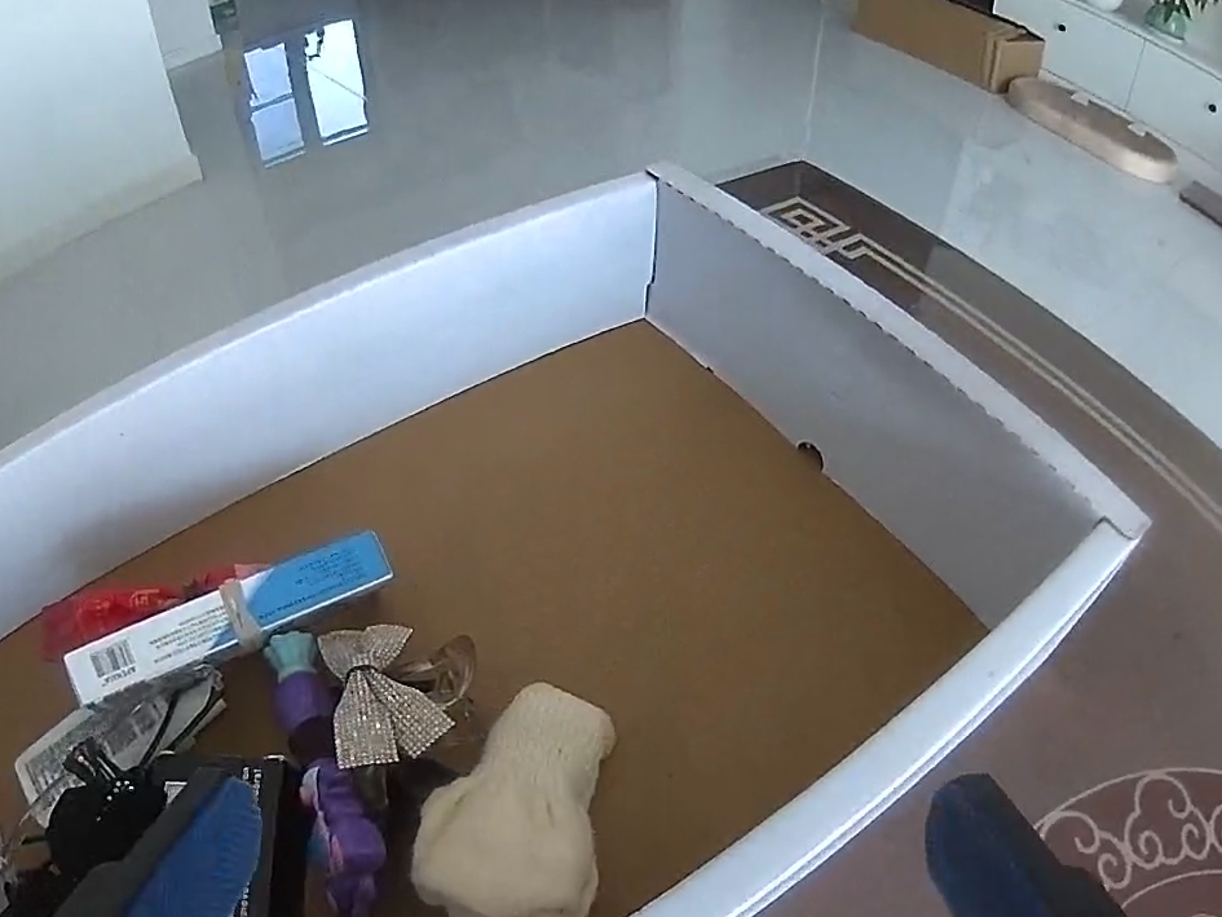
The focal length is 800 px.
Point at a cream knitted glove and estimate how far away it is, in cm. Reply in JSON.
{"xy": [504, 847], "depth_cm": 25.1}
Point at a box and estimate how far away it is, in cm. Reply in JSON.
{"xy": [935, 30], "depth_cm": 207.7}
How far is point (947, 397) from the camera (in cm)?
30.0
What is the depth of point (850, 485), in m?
0.377
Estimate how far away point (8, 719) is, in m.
0.313
